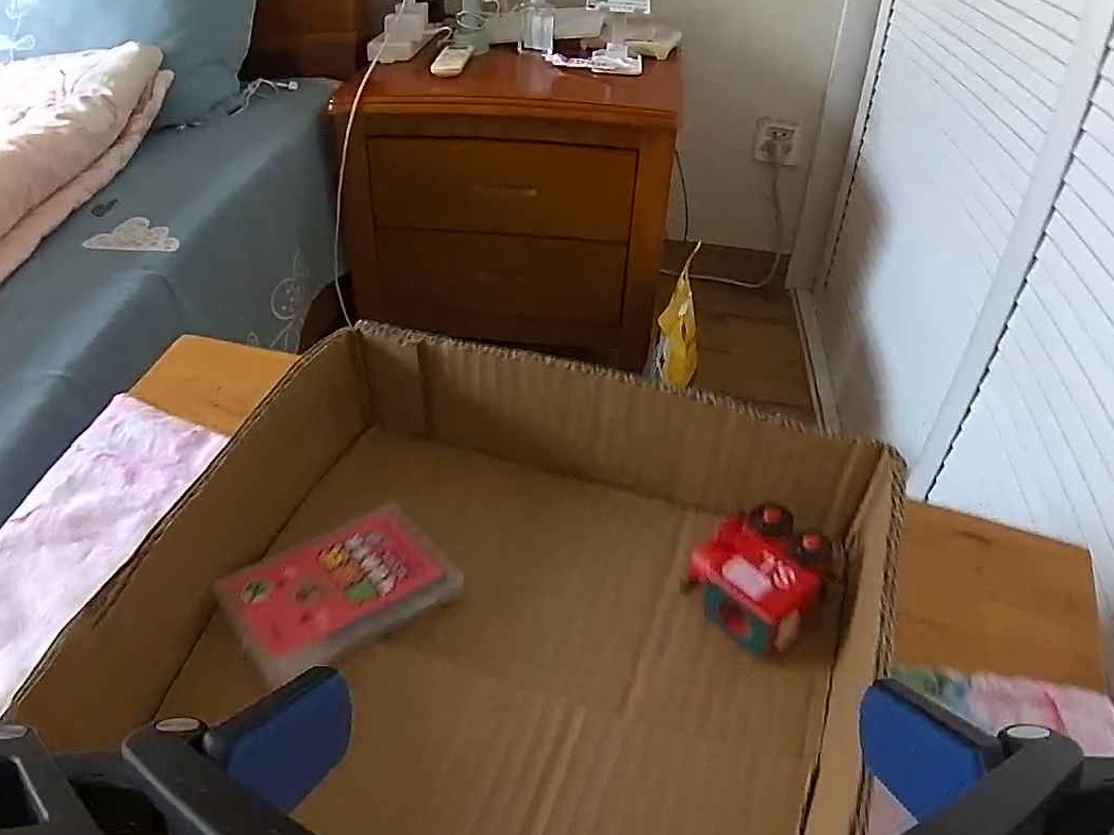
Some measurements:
One statement says the red toy is right of the image centre; another says it is left. Which should be accepted, the first or the second?
A) the first
B) the second
A)
Would pulling the red toy to the right bring it closer to the centre of the photo?
A) yes
B) no
B)
